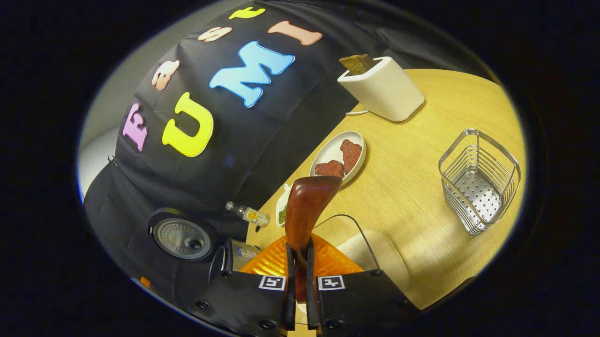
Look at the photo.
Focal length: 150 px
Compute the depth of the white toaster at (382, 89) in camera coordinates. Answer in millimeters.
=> roughly 227 mm
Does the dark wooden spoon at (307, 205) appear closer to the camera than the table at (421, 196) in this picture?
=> yep
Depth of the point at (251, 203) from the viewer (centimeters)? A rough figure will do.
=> roughly 83 cm
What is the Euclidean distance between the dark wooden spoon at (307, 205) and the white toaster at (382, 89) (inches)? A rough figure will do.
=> roughly 12 in
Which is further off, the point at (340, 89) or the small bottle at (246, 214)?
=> the point at (340, 89)
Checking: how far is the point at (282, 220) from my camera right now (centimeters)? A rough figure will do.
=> roughly 48 cm
